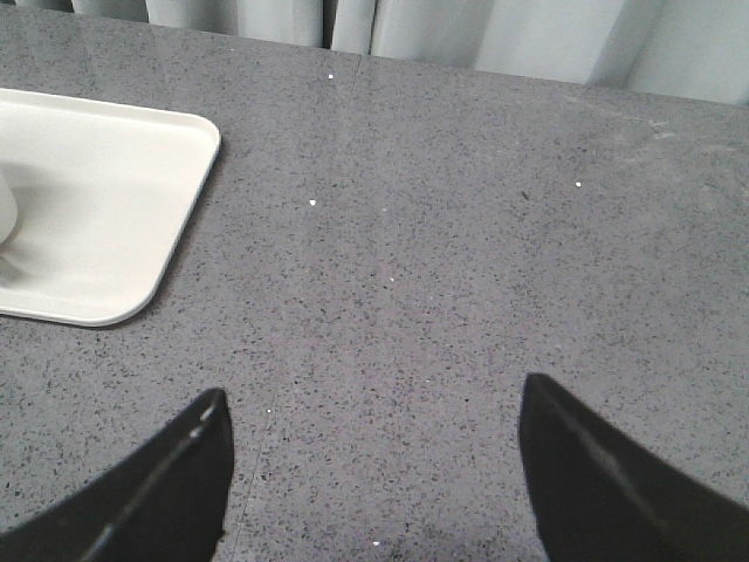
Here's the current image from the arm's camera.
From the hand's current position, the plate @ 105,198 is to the left.
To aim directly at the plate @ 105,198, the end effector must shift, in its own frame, down.
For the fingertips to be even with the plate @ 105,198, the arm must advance 34 centimetres.
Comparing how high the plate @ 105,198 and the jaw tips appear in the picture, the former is higher.
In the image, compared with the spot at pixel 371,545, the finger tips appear higher.
